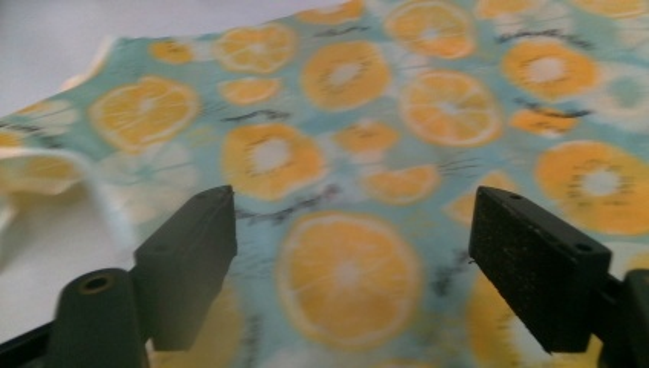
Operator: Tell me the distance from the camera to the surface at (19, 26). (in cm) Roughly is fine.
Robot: 24cm
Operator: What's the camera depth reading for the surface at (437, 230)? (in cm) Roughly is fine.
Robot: 13cm
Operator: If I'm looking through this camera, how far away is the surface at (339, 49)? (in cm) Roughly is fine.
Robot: 19cm
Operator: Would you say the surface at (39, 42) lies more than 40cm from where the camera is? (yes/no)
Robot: no
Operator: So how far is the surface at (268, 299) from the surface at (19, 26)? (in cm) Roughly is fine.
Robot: 28cm
